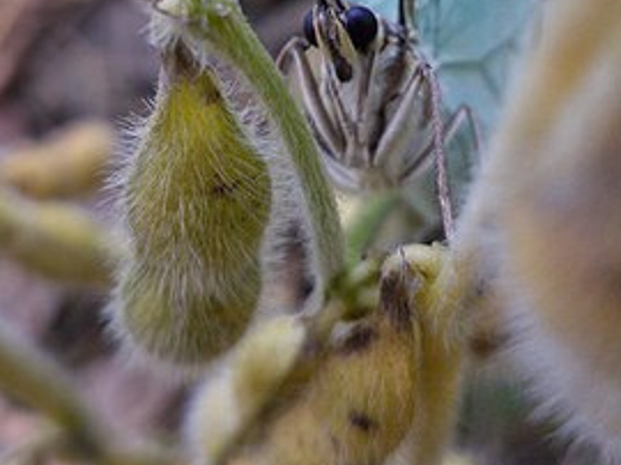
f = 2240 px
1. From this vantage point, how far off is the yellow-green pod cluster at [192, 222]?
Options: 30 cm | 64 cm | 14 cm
14 cm
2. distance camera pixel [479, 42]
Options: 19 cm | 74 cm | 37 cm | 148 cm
19 cm
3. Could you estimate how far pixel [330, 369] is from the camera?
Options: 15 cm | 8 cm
15 cm
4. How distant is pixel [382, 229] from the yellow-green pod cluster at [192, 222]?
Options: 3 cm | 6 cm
3 cm
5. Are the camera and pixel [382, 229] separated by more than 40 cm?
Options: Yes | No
No
